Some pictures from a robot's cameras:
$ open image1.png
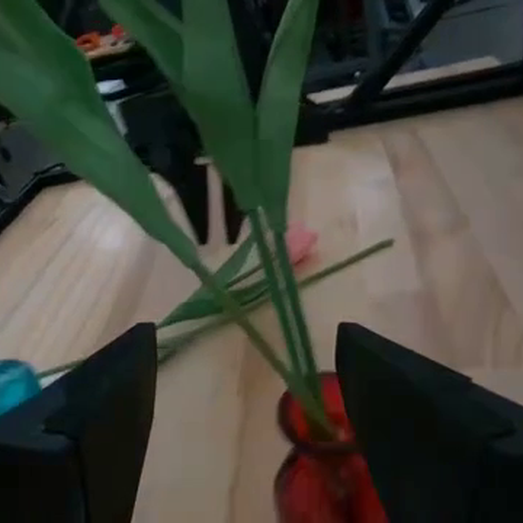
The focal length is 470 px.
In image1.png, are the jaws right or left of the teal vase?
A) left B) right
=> B
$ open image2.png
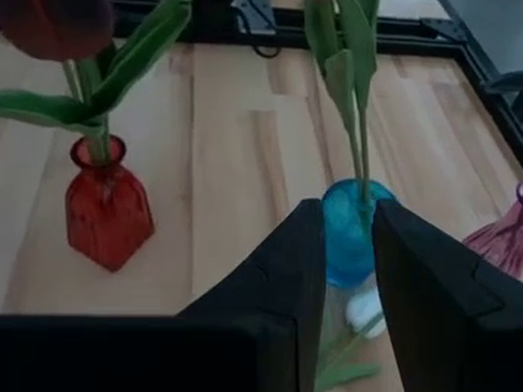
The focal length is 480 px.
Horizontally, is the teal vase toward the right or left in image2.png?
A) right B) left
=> A
